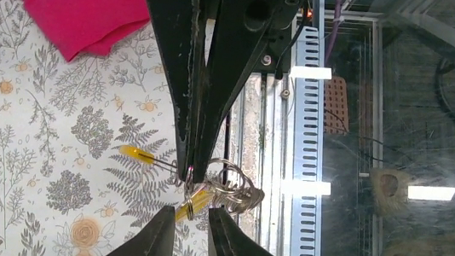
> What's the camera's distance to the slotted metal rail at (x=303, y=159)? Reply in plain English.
Around 18 inches.
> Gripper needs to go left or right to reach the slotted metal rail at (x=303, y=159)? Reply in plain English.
Confirmed: right.
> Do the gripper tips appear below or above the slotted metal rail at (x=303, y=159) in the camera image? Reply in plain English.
In the camera image, the gripper tips are below the slotted metal rail at (x=303, y=159).
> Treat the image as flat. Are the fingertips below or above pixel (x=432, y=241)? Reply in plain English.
In the image, the fingertips are above pixel (x=432, y=241).
